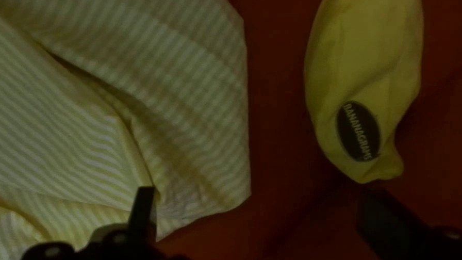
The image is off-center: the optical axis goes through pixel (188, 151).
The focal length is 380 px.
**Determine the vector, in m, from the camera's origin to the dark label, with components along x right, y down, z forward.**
(0.135, -0.013, 0.299)

